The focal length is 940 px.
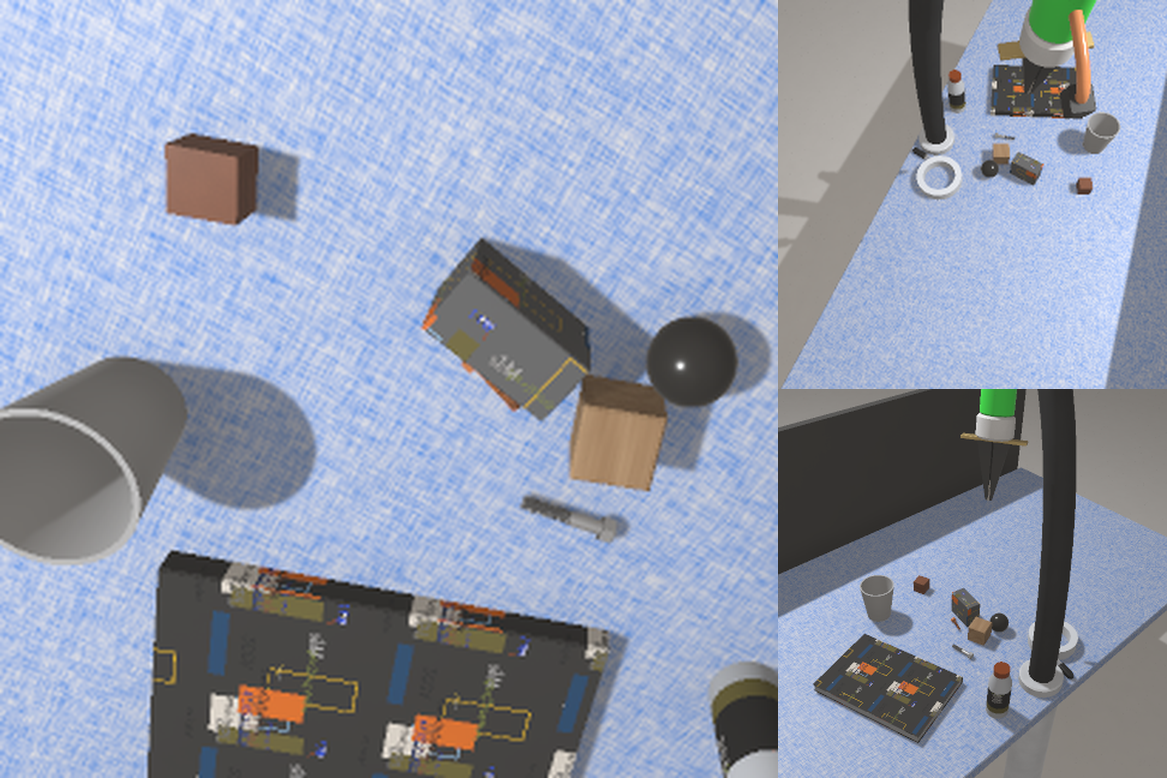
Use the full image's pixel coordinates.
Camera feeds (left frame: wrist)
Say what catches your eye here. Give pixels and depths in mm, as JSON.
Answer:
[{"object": "bottle", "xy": [762, 768], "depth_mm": 431}, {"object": "cup", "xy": [61, 470], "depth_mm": 482}, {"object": "block", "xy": [211, 180], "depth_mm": 419}, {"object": "box", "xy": [509, 330], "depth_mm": 391}, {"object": "ball", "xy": [691, 361], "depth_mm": 397}, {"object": "bolt", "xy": [572, 518], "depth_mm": 475}]

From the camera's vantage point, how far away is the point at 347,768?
558 mm

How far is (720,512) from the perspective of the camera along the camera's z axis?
0.468 metres

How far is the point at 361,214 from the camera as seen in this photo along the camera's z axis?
44.2 cm

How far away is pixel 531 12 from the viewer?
0.394 meters

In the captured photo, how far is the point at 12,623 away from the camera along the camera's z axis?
1.880 feet

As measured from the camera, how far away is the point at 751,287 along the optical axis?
419mm

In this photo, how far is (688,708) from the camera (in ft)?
1.716
